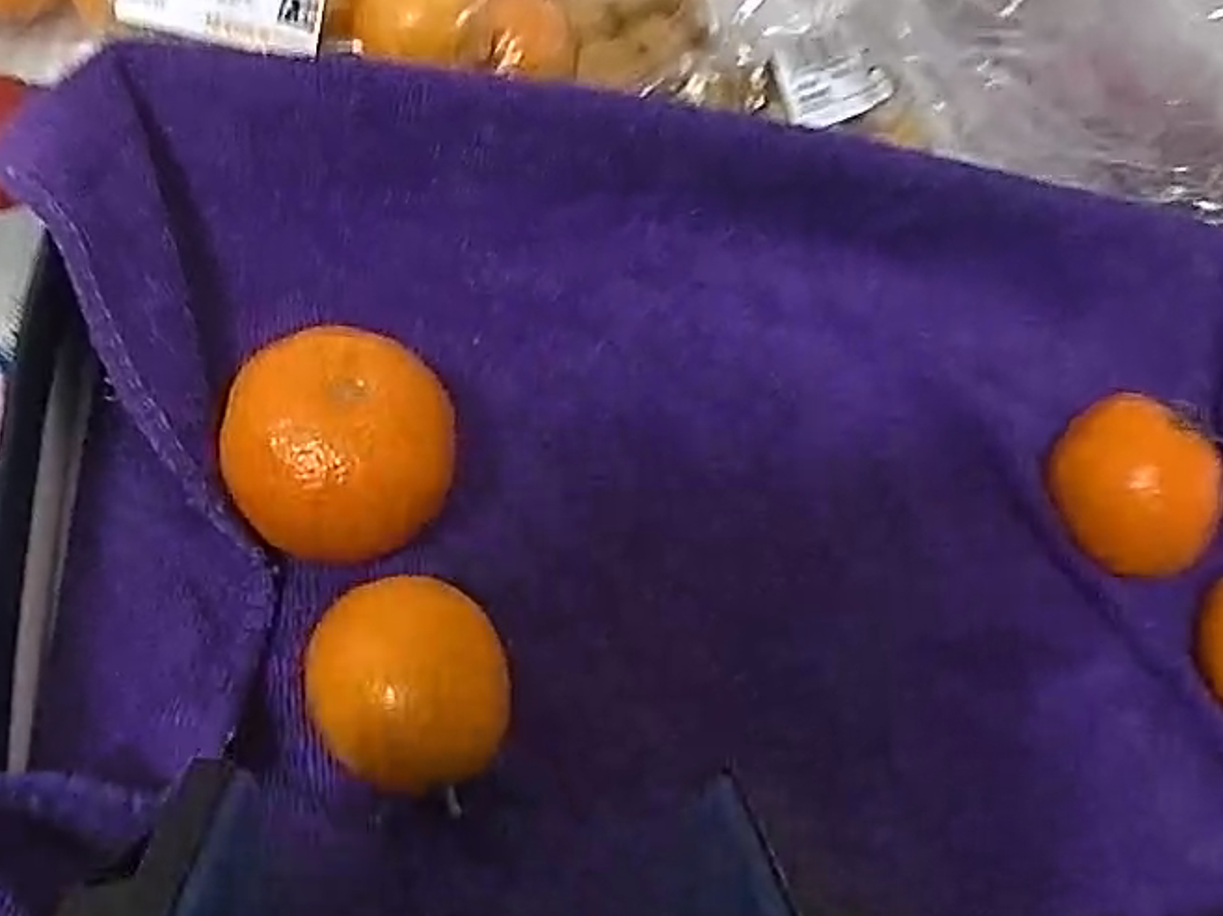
the round orange at <339, 429> depth from viewpoint: 0.183 metres
the purple cloth depth estimate: 0.248 metres
the round orange at <339, 429> grasp width: 0.039 metres
